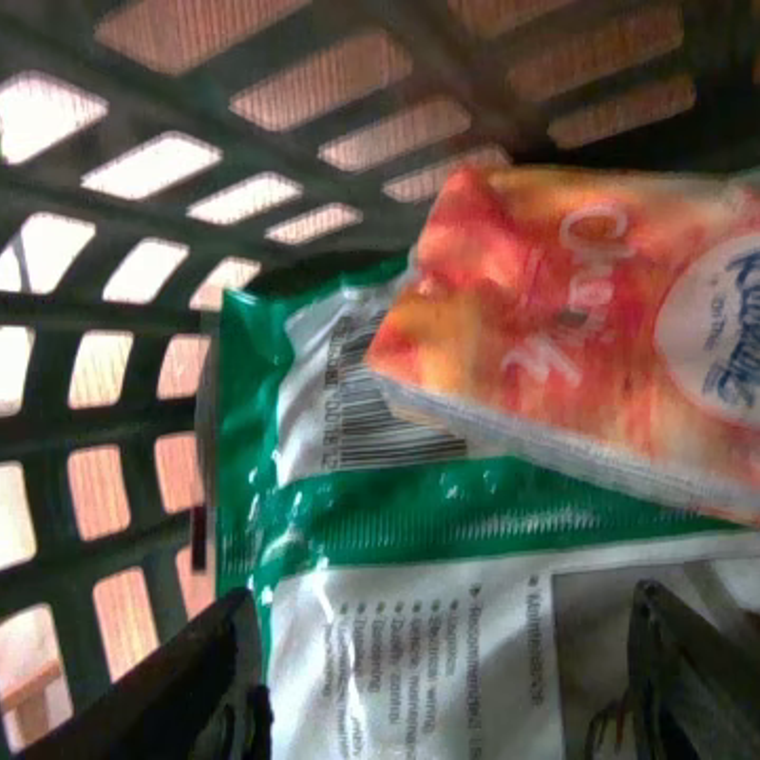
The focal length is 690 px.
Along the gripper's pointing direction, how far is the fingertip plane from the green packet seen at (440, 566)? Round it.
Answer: Around 4 cm
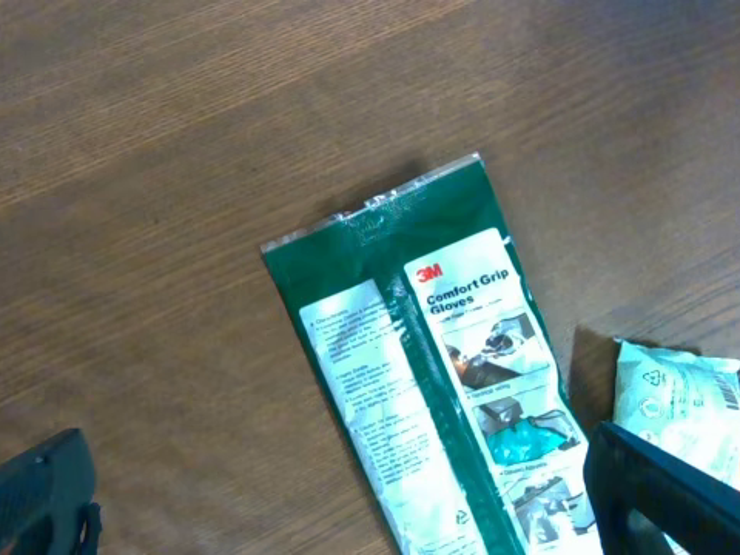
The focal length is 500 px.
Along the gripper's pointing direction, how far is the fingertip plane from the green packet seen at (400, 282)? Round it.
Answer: Around 20 cm
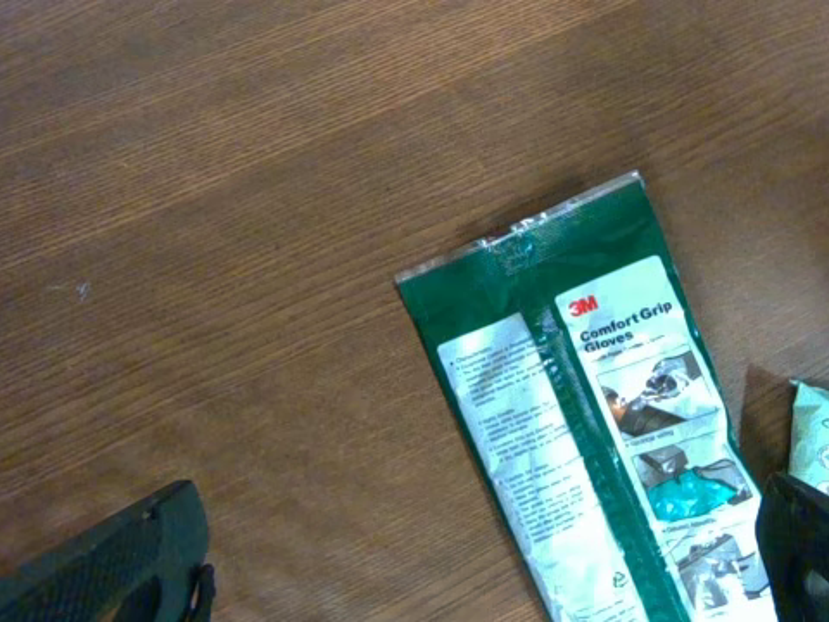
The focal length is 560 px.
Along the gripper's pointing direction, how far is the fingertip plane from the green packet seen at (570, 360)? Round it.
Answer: Around 19 cm
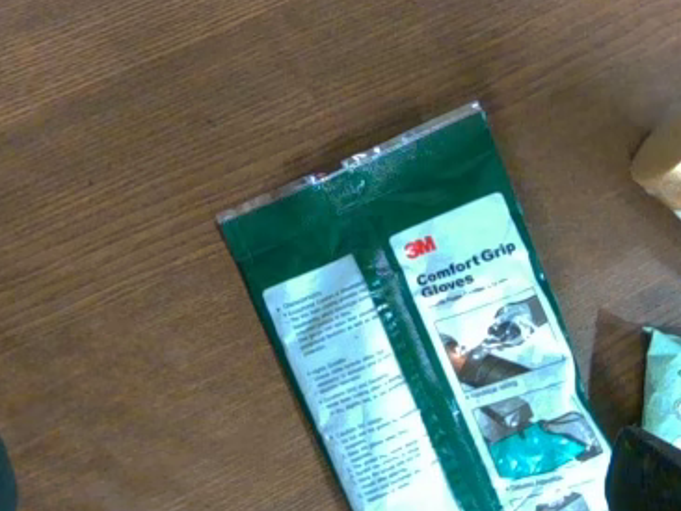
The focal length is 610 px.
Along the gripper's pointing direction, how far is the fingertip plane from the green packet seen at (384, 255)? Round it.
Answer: Around 20 cm
